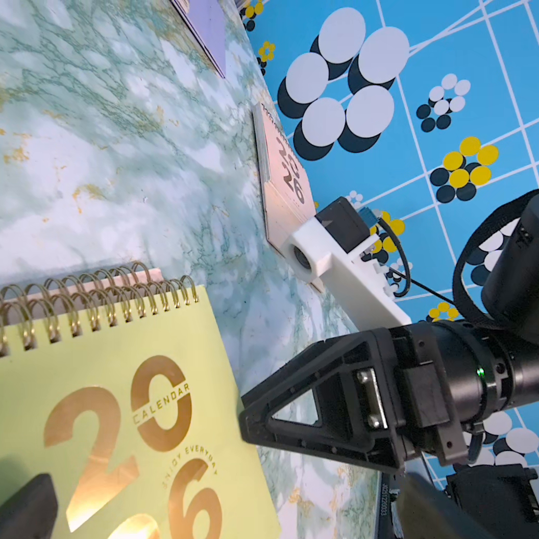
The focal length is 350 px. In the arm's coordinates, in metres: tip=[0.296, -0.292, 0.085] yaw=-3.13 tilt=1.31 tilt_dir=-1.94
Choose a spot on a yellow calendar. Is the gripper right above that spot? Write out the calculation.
Yellow calendar: pixel (97, 400)
Where the gripper would land: (108, 507)
Offset right in the image: about -0.014 m
Offset up in the image: about 0.029 m
Image right, in the arm's axes = (cos(yaw), sin(yaw)) = (cos(-3.13), sin(-3.13)) = (-1.000, -0.012)
Image up, in the arm's axes = (-sin(yaw), cos(yaw)) = (0.012, -1.000)
Move = offset right * image right + offset up * image up = -0.014 * (-1.000, -0.012) + 0.029 * (0.012, -1.000) = (0.014, -0.029) m
New position = tip + move = (0.296, -0.292) + (0.014, -0.029) = (0.310, -0.321) m
Length of the move = sqrt(0.014^2 + (-0.029)^2) = 0.032 m
Lined up (within 0.02 m)? 0.032 >= 0.02, so no
